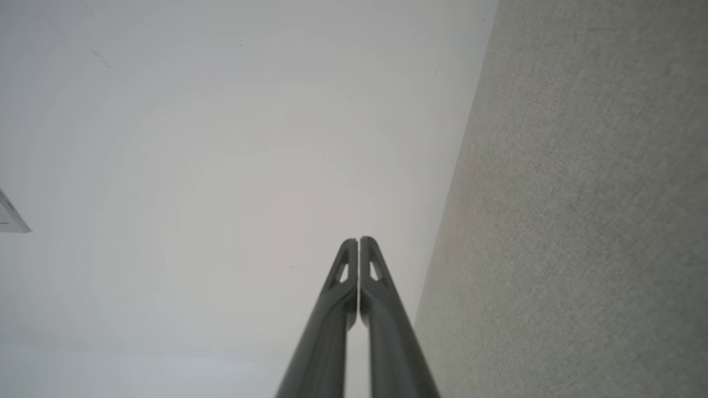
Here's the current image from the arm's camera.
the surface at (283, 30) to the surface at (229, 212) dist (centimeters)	37
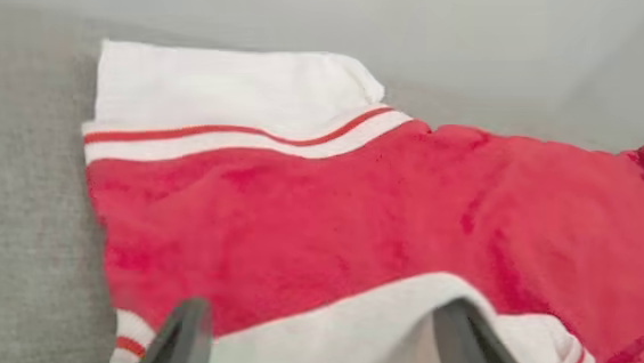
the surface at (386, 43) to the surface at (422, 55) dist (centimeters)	4
